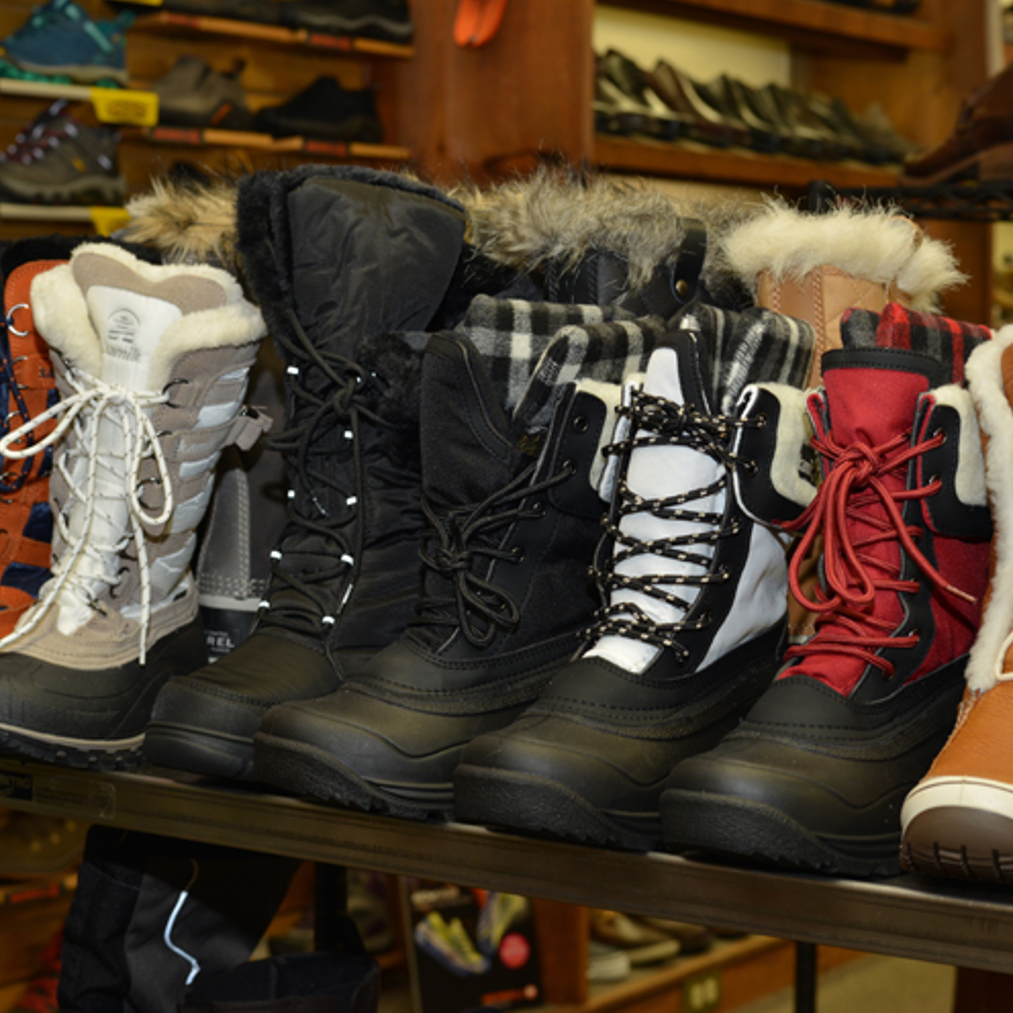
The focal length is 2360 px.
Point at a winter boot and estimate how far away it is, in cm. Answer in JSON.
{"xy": [325, 446], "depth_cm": 141.7}
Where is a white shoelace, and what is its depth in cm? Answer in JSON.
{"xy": [97, 491], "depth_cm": 144.1}
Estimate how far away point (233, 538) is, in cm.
155.1
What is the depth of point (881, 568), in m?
1.25
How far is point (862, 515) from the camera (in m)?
1.25
